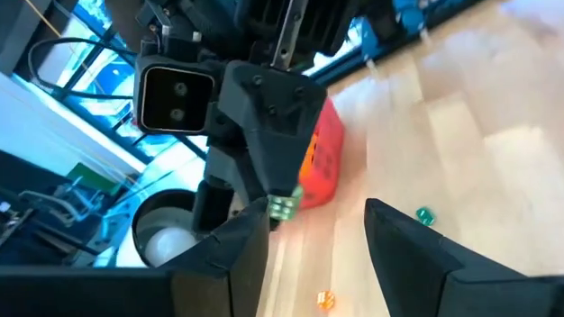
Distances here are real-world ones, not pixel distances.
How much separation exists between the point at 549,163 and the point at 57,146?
14.530 feet

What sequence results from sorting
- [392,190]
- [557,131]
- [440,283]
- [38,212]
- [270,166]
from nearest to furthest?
[440,283], [270,166], [557,131], [392,190], [38,212]

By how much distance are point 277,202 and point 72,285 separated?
10.1cm

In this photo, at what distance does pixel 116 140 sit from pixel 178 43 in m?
4.251

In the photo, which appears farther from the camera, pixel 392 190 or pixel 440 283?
pixel 392 190

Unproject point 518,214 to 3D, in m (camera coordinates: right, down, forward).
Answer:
(0.212, 0.051, 0.254)

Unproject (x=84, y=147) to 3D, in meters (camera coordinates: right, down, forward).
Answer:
(-2.495, -0.142, 3.695)

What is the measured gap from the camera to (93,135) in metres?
3.713

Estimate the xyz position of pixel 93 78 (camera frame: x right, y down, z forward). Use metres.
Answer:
(-2.170, -0.918, 3.369)

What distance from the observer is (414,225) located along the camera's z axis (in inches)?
3.19

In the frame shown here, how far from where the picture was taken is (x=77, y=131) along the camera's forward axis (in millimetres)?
3628

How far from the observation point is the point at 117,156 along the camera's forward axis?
3888 millimetres

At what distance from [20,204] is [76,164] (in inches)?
38.12

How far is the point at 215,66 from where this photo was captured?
17.8cm

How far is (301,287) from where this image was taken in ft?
1.163

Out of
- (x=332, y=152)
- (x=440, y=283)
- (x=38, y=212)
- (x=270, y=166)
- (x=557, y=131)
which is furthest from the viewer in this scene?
(x=38, y=212)

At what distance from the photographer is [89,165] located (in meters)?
3.758

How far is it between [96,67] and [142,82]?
3881 millimetres

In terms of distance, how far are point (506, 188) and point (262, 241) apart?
0.291 m

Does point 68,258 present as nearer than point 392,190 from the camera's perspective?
No

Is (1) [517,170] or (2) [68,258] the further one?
(2) [68,258]

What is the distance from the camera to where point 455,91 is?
40.4 centimetres

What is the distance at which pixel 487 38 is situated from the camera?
0.432 meters
